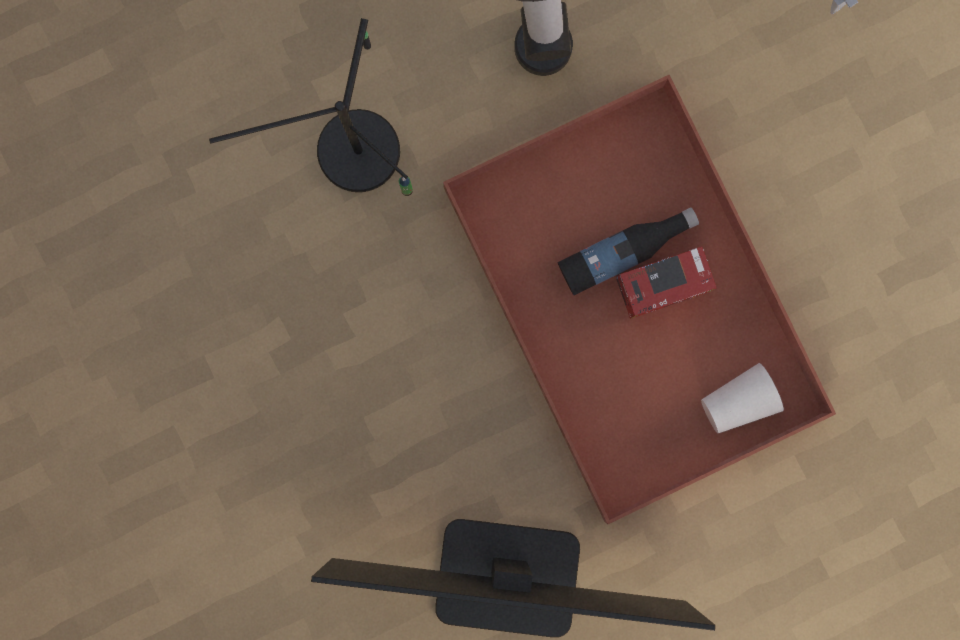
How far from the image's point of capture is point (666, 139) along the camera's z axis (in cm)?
287.4

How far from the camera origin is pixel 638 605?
8.443 feet

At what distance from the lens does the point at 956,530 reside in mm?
2839

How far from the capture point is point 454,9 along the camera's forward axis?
9.480ft

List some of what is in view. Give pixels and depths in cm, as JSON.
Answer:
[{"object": "bottle", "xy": [622, 251], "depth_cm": 279.8}, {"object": "box", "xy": [666, 282], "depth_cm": 277.9}]

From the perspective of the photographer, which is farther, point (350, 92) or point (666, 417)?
point (666, 417)

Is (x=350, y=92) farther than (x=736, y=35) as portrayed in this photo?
No

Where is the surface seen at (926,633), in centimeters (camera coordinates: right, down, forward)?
(71.7, 50.3, 282.9)

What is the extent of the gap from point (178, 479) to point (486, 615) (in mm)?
542

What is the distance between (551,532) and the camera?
2828mm

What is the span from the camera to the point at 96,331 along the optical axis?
9.369 ft

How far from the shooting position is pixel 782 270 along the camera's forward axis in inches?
112.78

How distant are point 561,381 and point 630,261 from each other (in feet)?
0.738

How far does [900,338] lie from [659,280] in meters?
0.417

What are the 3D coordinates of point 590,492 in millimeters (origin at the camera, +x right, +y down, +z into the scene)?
(178, 278, 2835)

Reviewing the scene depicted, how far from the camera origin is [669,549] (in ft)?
9.306

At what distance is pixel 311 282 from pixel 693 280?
2.021 ft
